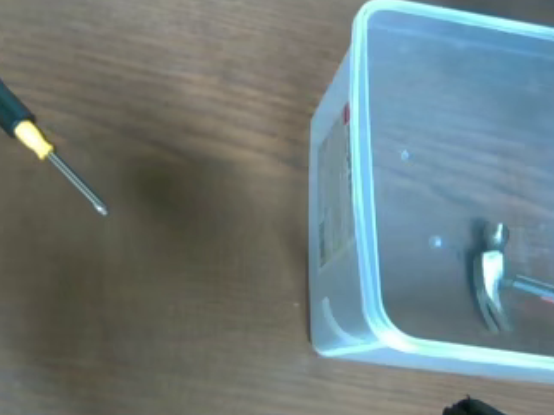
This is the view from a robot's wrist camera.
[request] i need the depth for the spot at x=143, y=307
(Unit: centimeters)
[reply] 30.3
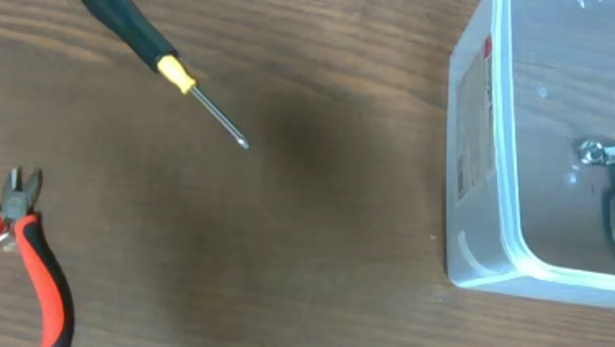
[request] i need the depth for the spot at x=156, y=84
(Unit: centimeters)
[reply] 33.0
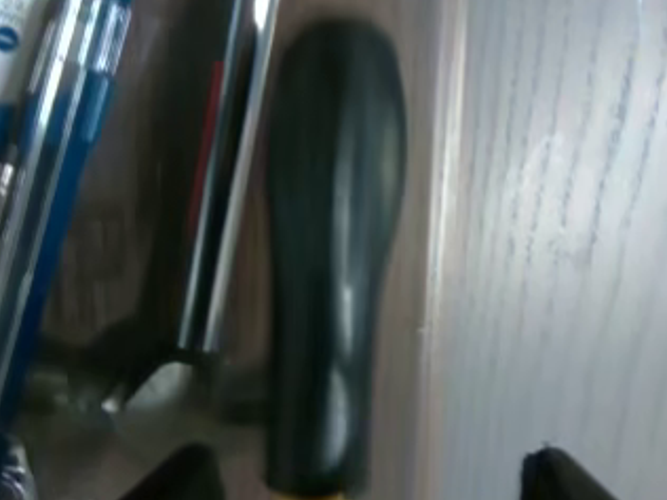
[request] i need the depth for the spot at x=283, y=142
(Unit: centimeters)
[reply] 12.5
